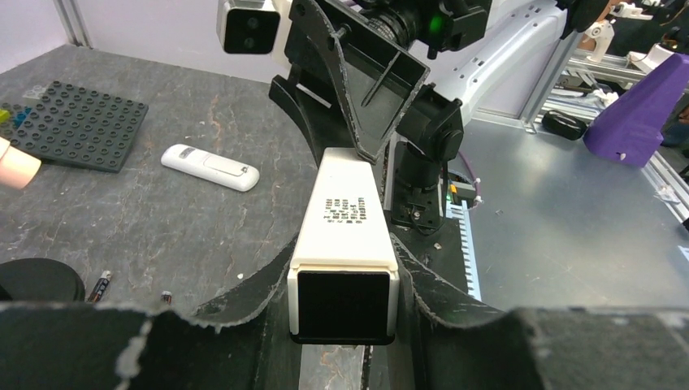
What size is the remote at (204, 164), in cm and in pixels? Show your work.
True size ≈ 14.4 cm
Endpoints: (165, 151), (256, 182)
Apparent size = √((256 − 165)² + (182 − 151)²) = 96 px
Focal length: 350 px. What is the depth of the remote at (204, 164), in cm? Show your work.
Distance = focal length × true size / apparent size = 350 × 14.4 / 96 = 52.5 cm
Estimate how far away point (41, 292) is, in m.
0.334
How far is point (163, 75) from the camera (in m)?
0.705
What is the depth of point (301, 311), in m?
0.091
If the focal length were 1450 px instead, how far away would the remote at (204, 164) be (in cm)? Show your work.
Distance = focal length × true size / apparent size = 1450 × 14.4 / 96 = 217.5 cm
